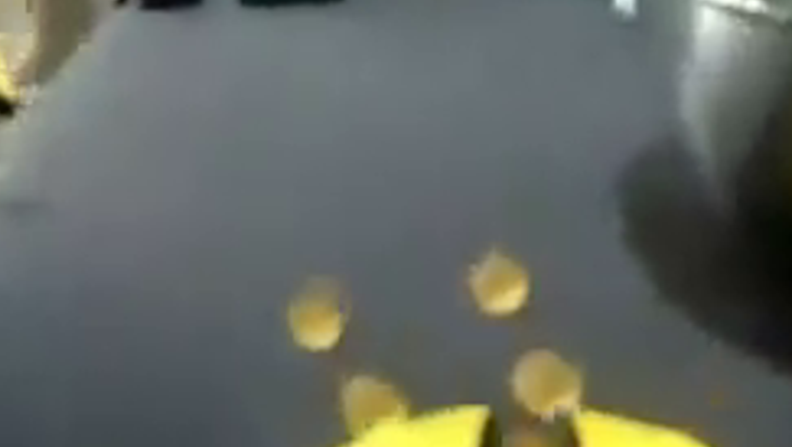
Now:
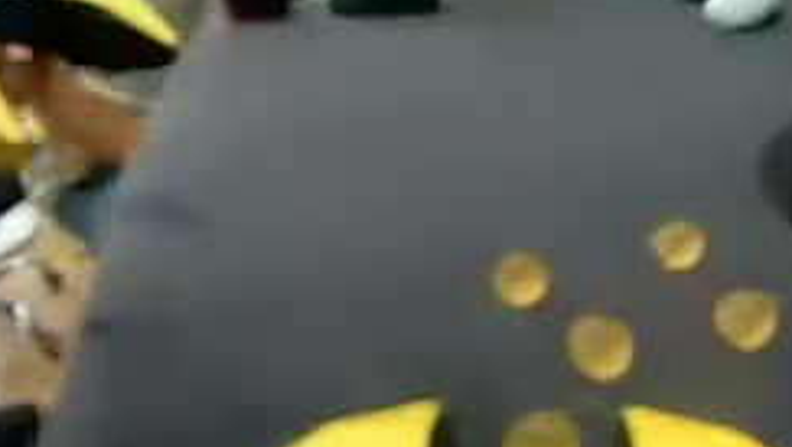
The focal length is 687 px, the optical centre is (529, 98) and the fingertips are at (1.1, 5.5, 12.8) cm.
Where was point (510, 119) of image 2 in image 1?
[369, 124]
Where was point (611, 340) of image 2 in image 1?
[383, 402]
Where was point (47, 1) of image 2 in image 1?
out of view
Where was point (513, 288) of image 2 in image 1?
[306, 328]
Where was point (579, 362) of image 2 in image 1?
[350, 422]
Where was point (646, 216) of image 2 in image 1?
[472, 248]
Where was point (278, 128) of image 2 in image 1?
[143, 129]
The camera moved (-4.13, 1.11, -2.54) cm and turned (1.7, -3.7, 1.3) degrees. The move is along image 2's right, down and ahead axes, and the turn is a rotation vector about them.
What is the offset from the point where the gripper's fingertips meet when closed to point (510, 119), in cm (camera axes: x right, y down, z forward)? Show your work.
Same point in image 1: (369, 124)
Lens distortion: small
Corrected for the turn = (369, 124) rotated by (-1.7, 3.7, -1.3) degrees = (416, 147)
Disparity in x = 416 - 510 = -94 px
Pixels from centre = 416 - 529 = -113 px
Depth = (focal length × move right - pixels from centre × move ahead) / disparity = (687 × (-4.13) - (-113) × (-2.54)) / (-94) = (-2837.31 - 287.02) / (-94) = -3124.33 / (-94) = 33.2 cm
Right of the camera = (x - centre x) × depth / focal length = (510 - 529) × 33.2 / 687 = -0.9 cm
Down from the camera = (y - centre y) × depth / focal length = (119 - 98) × 33.2 / 687 = 1.0 cm
From the fingertips = (right, down, depth) - fingertips = (-0.9, 1.0, 33.2) - (1.1, 5.5, 12.8) = (-2.0, -4.5, 20.4) cm
Between the fingers? no
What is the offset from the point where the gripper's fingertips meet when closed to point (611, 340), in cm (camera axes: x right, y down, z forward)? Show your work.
Same point in image 1: (383, 402)
Lens distortion: too large to triangulate
Depth ≈ 16.1 cm
Right of the camera ≈ 2.0 cm
Down from the camera ≈ 6.0 cm
From the fingertips = (right, down, depth) - fingertips = (2.0, 6.0, 16.1) - (1.1, 5.5, 12.8) = (0.9, 0.5, 3.3) cm
Between the fingers? no
